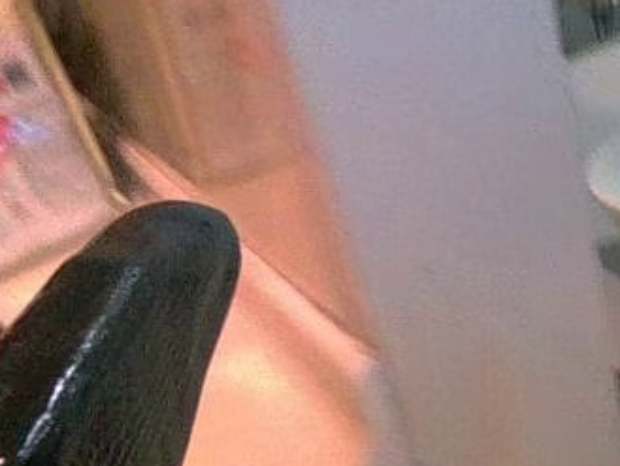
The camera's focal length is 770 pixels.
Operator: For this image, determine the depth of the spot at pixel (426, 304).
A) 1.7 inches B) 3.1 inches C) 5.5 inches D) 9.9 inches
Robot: D)
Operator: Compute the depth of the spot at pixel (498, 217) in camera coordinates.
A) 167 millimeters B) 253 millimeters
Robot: B)
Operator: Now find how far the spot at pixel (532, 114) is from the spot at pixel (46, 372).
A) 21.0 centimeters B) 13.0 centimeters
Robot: A)
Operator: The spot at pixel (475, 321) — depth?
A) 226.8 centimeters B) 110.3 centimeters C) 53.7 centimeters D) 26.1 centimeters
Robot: D)
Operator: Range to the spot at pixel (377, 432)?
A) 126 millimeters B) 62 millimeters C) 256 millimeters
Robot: C)
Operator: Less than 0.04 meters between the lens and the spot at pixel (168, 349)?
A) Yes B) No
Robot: B)
